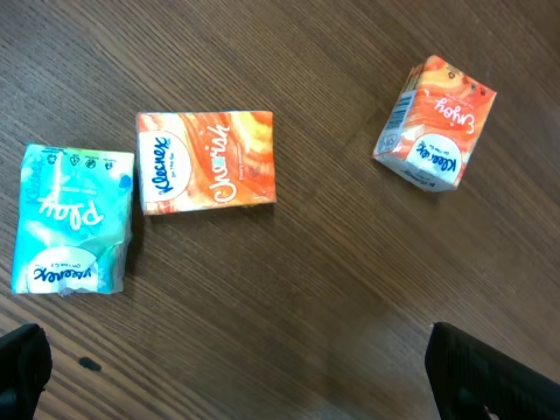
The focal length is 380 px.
width of the small orange carton at pixel x=431, y=133? No need to be exact. Spell it out.
Answer: six centimetres
Give me the width of the teal pack at pixel x=76, y=180, please. No need to be exact. Spell it out.
Answer: five centimetres
What's the grasp width for the orange pack at pixel x=205, y=149? No need to be exact. Spell it out.
Answer: five centimetres
Distance of the teal pack at pixel x=76, y=180 relative to the small orange carton at pixel x=431, y=133? No need to be exact. Spell it out.
Answer: twenty-one centimetres
please estimate depth for the small orange carton at pixel x=431, y=133
No need to be exact. Spell it out.
Answer: twenty-three centimetres
Actual length of the orange pack at pixel x=205, y=149, please. No need to be exact. Spell it out.
Answer: seven centimetres
